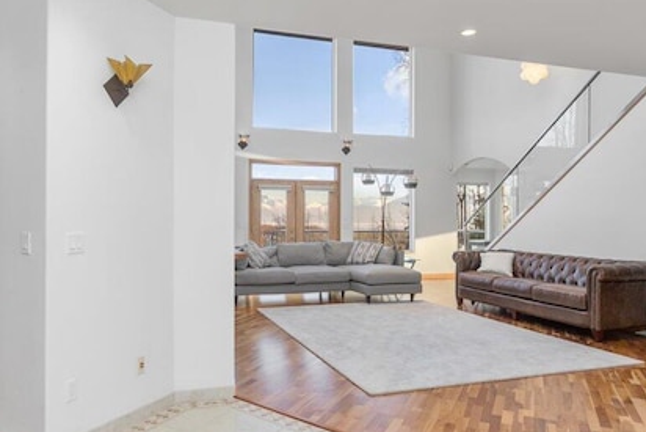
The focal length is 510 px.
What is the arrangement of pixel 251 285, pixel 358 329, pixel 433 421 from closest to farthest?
pixel 433 421
pixel 358 329
pixel 251 285

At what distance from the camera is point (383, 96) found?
11.1 metres

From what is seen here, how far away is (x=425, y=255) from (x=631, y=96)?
5.37 meters

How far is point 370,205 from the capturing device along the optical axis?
10915 mm

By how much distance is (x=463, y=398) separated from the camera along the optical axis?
3645mm

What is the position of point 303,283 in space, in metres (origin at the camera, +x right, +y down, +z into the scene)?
(-0.30, 0.98, 7.41)

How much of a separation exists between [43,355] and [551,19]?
12.4ft

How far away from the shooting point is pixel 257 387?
3.76 metres

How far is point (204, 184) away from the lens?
344 cm

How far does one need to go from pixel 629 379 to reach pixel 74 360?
4.07m

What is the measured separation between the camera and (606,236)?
259 inches

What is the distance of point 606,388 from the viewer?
395 centimetres

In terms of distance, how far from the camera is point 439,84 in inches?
450

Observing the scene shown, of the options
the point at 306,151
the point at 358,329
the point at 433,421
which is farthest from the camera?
the point at 306,151

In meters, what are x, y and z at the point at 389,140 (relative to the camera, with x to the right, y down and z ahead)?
(1.37, -1.58, 10.88)

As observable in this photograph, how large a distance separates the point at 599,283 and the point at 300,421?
3.79 m

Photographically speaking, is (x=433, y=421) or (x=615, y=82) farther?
(x=615, y=82)

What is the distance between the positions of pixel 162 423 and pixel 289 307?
4055mm

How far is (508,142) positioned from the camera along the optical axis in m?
10.1

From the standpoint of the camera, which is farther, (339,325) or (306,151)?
(306,151)

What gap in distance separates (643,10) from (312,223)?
741cm

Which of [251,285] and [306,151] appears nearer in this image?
[251,285]

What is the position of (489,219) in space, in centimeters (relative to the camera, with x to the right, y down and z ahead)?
(290, 5, 921)
